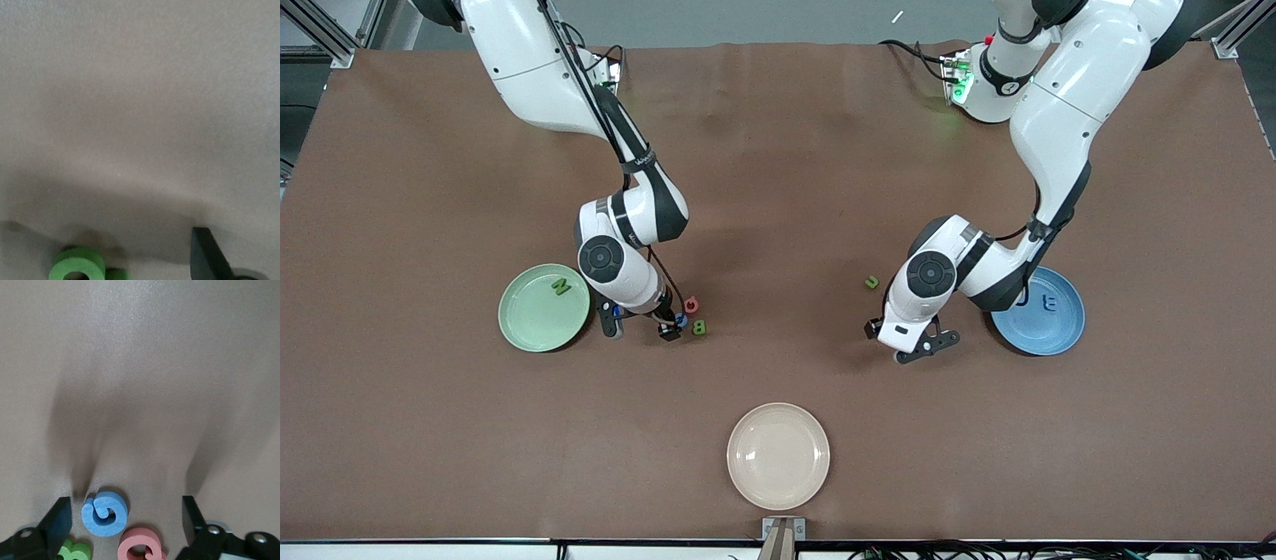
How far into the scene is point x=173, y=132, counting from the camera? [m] ~0.144 metres
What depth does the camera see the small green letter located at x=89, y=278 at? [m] ~0.158 metres
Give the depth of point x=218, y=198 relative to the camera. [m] ~0.150 metres
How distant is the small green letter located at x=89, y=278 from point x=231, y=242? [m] ~0.063 metres
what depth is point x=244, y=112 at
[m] ~0.142 metres
